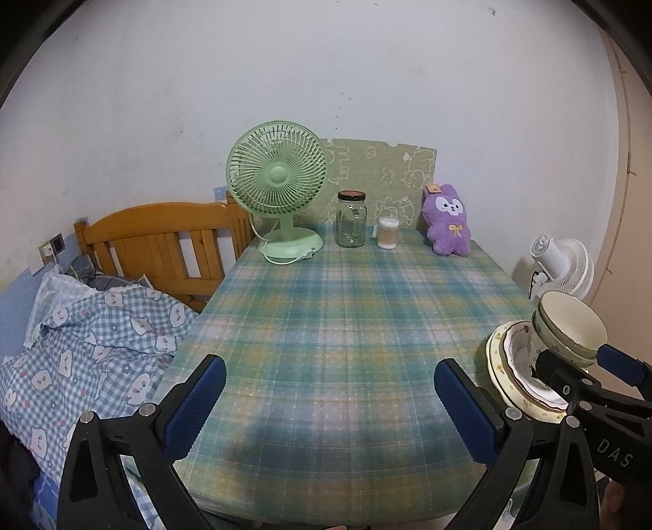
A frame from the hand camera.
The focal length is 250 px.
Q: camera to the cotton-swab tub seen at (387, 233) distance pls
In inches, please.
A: 24.8 inches
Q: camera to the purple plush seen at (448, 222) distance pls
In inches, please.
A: 24.1 inches
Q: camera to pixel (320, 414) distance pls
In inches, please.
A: 10.5 inches
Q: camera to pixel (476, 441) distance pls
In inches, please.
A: 2.5 inches
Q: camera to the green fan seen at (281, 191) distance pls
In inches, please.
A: 18.8 inches
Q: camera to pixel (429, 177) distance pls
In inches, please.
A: 26.3 inches
